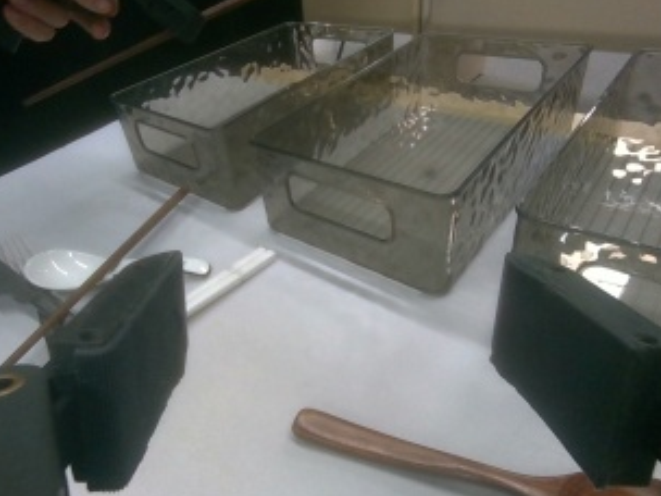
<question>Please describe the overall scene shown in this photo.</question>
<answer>Translucent grey bins with textured sides and cut-out handles stand on a white surface, with several utensils lying in front of them. Dark gripper jaws are visible on the left and right sides, and part of a person's hand appears at the upper left.</answer>
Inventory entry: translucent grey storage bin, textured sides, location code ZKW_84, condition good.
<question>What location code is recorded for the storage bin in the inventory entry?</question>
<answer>Location code ZKW_84</answer>
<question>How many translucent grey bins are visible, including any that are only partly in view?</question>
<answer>There are three translucent grey bins visible.</answer>
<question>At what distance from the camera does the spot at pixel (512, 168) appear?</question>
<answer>323 mm</answer>
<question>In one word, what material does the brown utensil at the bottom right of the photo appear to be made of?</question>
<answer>Wood</answer>
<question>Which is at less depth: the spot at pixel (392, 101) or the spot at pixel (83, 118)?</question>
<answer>the spot at pixel (392, 101)</answer>
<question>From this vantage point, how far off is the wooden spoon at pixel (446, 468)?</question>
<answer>209 mm</answer>
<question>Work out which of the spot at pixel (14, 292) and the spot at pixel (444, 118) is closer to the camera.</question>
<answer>the spot at pixel (14, 292)</answer>
